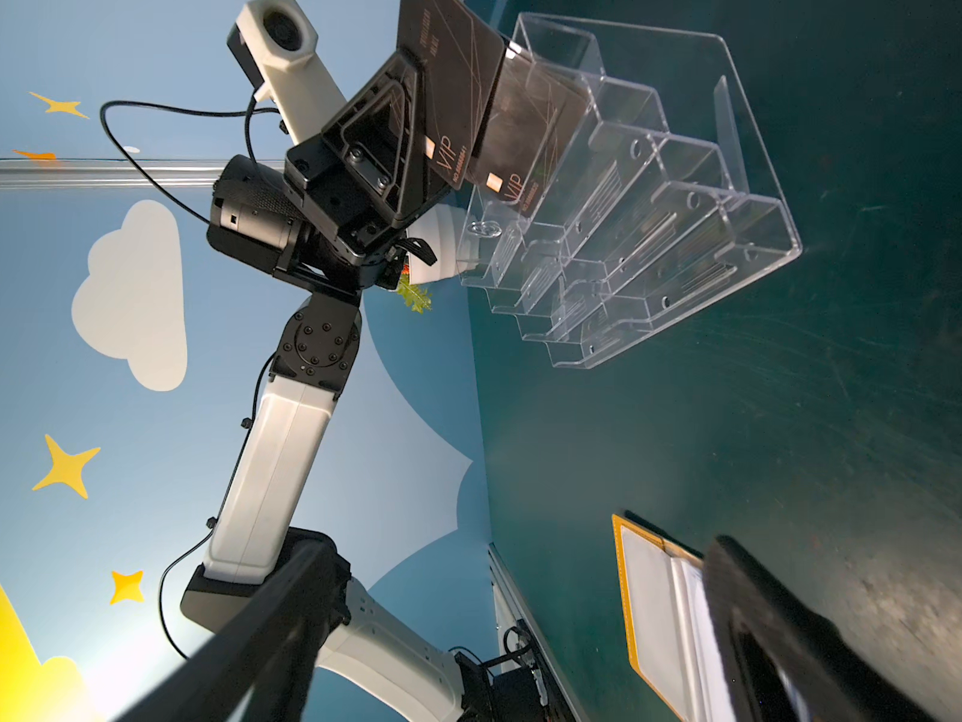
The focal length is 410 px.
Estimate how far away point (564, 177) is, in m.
0.21
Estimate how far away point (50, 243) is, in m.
0.67
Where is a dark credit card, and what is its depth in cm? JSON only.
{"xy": [537, 103], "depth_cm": 18.1}
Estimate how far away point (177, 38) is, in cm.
48.3
